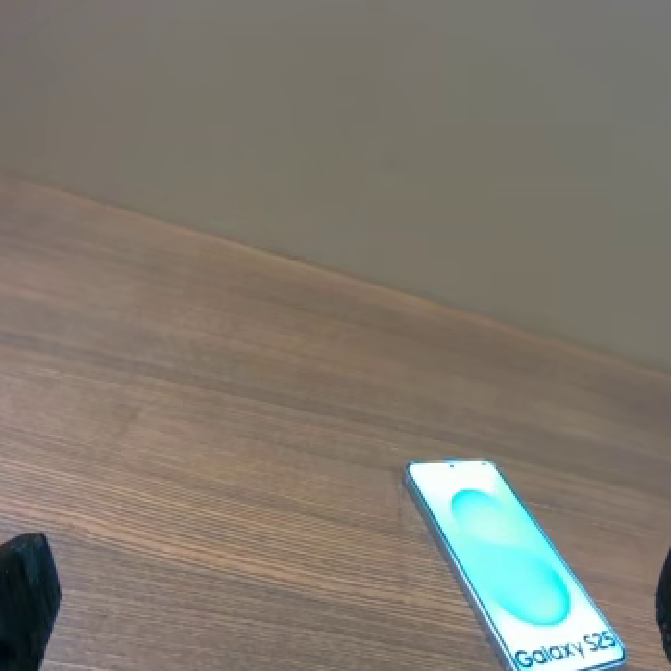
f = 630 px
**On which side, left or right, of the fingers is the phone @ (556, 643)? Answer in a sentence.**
With the gripper as reference, the phone sits to the right.

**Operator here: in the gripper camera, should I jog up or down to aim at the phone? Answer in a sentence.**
For the jaws to point directly at the phone, the camera frame direction is down.

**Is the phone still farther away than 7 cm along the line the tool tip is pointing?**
Yes.

